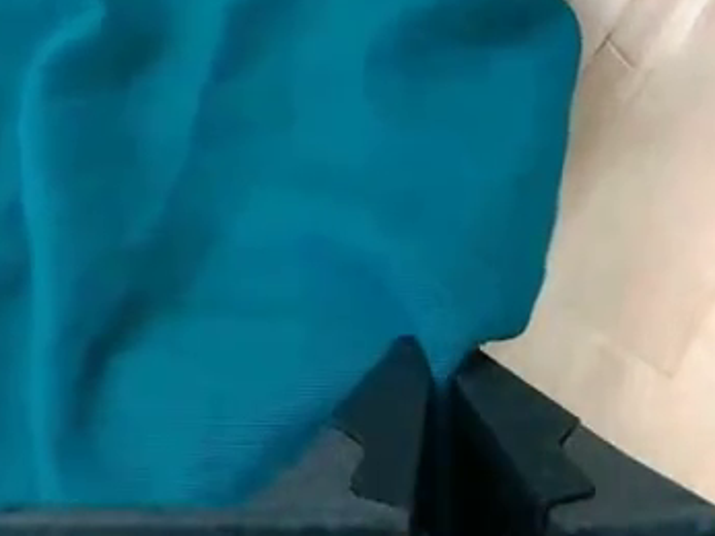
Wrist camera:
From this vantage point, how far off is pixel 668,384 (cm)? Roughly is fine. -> 20
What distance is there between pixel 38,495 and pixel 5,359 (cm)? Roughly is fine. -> 4
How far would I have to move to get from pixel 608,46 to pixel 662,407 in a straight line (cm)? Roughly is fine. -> 12
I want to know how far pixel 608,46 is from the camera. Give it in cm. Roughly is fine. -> 22
